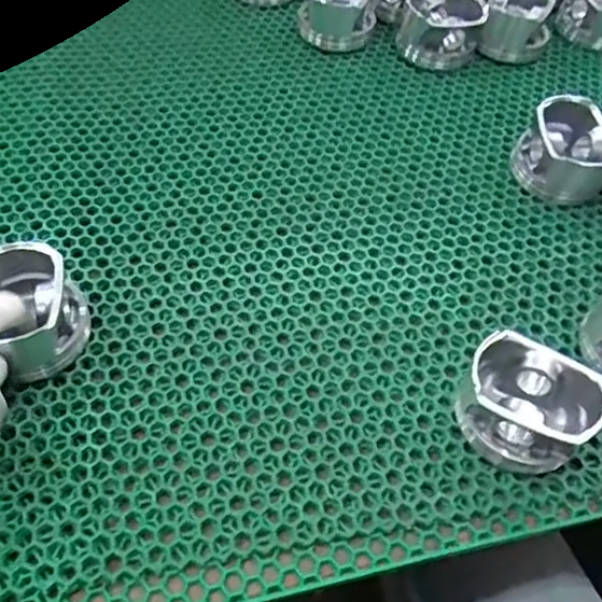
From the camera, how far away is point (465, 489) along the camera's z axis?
379 mm

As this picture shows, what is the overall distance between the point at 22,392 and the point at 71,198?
0.166m

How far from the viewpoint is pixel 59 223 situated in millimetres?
459

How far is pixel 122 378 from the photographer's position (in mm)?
396

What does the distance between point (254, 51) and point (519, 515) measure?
46.4cm

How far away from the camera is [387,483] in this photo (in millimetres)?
376

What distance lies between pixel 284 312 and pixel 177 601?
0.191 meters

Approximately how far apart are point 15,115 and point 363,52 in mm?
330

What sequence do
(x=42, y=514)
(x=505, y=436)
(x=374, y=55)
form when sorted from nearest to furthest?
(x=42, y=514)
(x=505, y=436)
(x=374, y=55)

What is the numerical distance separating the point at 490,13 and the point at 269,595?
523mm

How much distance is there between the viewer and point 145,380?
1.305 ft

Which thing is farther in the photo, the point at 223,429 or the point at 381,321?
the point at 381,321

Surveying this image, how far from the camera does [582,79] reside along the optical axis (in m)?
0.607

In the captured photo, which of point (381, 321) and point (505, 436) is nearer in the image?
point (505, 436)

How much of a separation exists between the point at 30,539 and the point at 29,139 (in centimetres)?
32.4

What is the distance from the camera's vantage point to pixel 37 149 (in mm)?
501

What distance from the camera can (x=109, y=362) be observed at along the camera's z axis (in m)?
0.401

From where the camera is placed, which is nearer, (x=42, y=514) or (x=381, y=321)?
(x=42, y=514)

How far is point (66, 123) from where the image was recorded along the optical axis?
0.520 metres

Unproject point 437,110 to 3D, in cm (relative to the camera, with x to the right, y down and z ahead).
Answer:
(12.3, -17.3, 56.5)

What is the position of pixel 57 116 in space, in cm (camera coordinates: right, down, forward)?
(-21.1, -15.9, 52.3)

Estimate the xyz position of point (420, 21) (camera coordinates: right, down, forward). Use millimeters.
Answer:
(109, -256, 567)

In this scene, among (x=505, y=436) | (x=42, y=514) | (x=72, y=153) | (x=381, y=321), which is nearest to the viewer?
(x=42, y=514)
